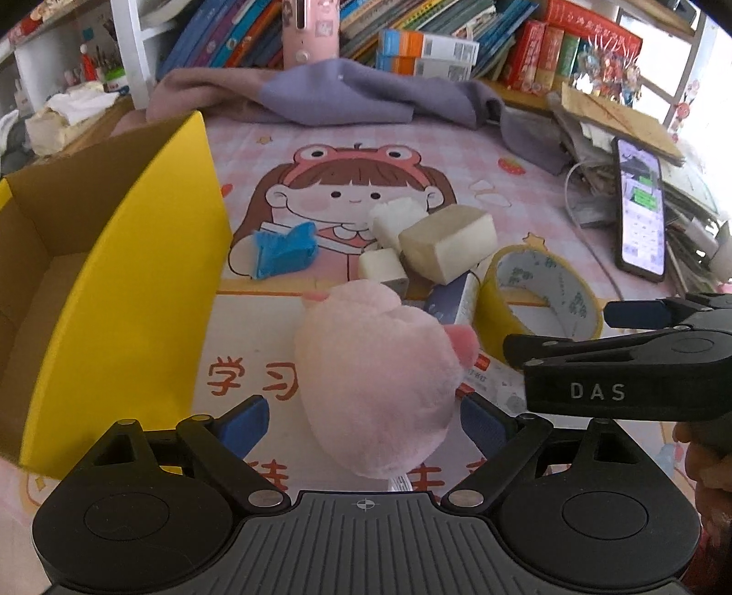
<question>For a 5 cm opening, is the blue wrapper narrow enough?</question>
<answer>Yep.</answer>
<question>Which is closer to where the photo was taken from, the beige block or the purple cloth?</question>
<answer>beige block</answer>
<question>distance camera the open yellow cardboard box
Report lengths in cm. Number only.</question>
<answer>12.7</answer>
